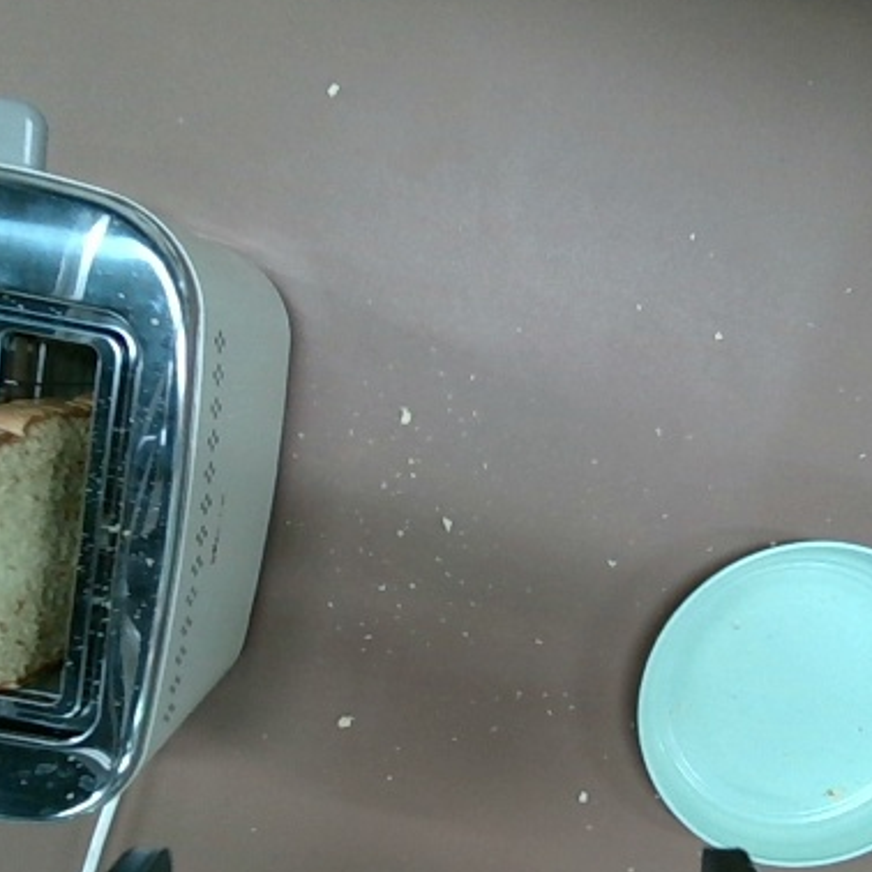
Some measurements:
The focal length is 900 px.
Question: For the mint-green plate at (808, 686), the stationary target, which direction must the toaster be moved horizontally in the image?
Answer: right

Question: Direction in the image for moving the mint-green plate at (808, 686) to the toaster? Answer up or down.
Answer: up

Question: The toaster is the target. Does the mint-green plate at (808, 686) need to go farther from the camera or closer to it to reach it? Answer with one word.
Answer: closer

